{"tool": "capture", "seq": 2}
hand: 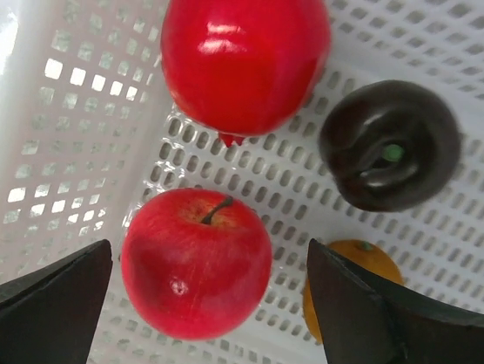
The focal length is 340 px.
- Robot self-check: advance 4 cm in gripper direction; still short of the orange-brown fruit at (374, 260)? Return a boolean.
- false
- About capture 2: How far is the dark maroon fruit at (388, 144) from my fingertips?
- 9.3 cm
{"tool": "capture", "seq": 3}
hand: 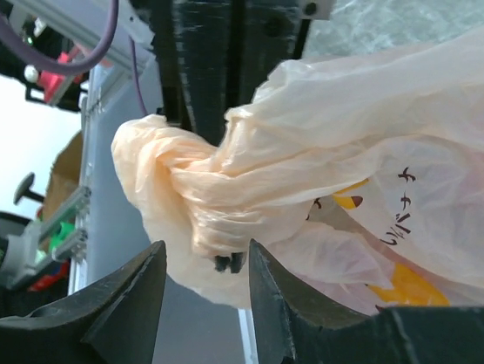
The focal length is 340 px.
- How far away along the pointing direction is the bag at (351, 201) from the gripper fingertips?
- 3.6 cm
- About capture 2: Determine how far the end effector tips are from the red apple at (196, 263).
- 0.7 cm
